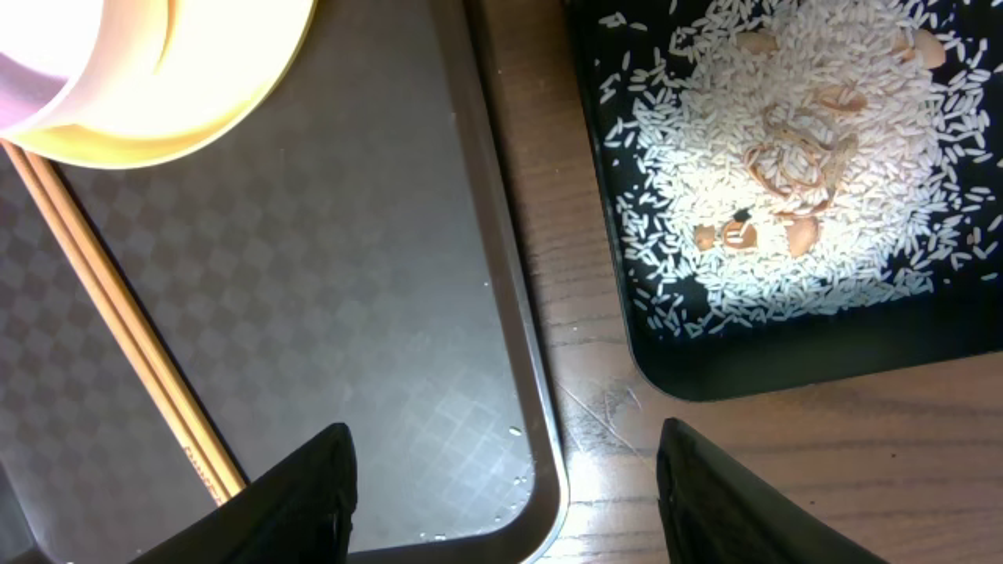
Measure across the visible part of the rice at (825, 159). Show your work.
Real size ≈ 12.8 cm
Endpoints: (643, 174), (985, 146)
Apparent size = √((985 − 643)² + (174 − 146)²) = 343 px
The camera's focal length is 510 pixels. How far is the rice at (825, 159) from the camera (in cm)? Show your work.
Depth = focal length × real size / apparent size = 510 × 12.8 / 343 = 19.0 cm
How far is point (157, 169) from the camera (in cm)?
22.3
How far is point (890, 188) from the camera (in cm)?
19.5
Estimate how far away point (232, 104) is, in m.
0.21
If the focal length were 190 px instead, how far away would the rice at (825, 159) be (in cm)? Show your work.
Depth = focal length × real size / apparent size = 190 × 12.8 / 343 = 7.1 cm
